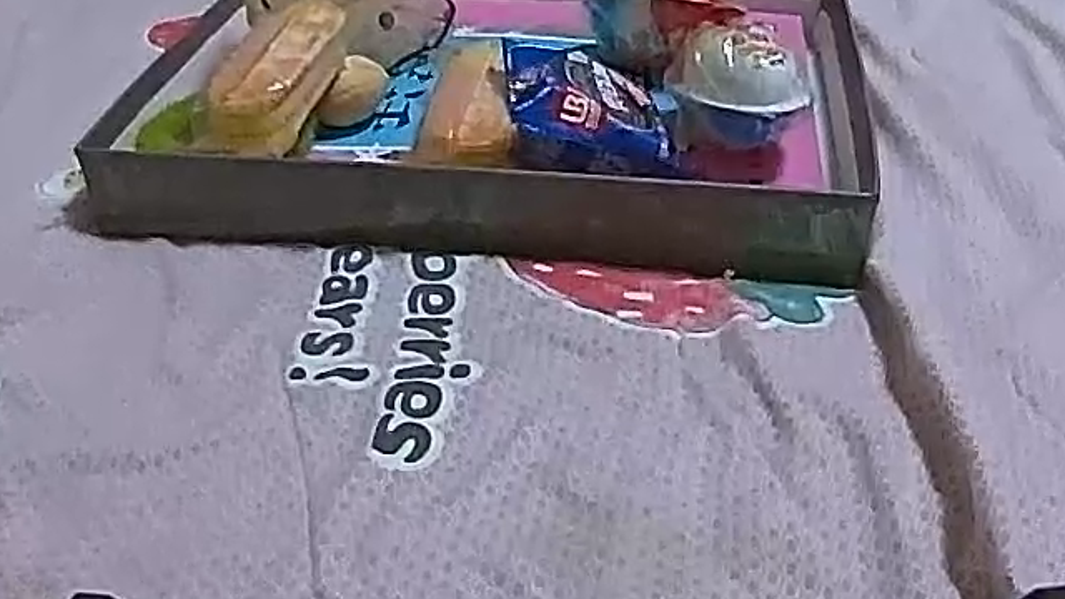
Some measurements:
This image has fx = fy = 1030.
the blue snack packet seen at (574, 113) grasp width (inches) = 2
